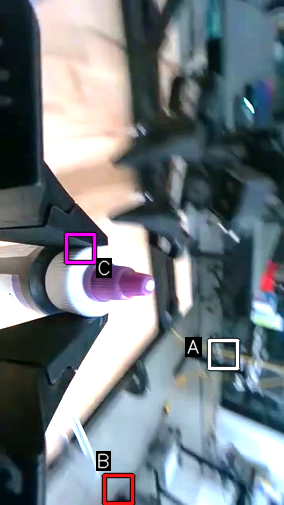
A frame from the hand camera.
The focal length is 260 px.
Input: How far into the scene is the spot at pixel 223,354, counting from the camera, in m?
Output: 3.65
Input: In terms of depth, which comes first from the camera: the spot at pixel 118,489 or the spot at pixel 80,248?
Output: spot at pixel 80,248
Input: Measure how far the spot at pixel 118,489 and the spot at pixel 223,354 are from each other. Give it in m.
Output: 2.07
